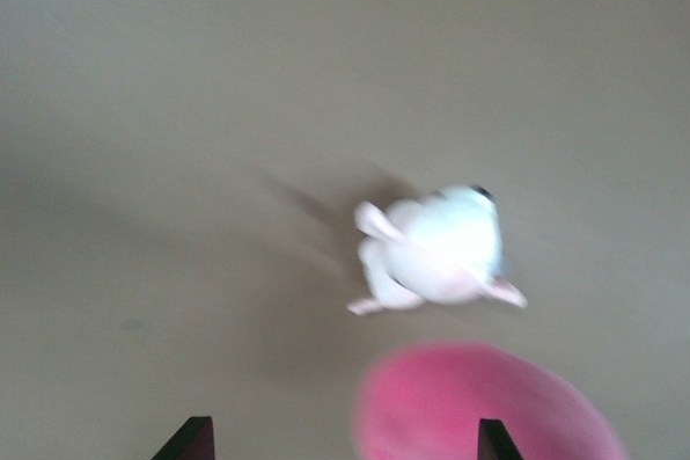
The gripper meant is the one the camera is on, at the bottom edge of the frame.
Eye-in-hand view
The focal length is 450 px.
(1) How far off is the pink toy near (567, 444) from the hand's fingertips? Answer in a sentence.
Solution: The Euclidean distance from the gripper fingertips to the pink toy near (567, 444) is 107 millimeters.
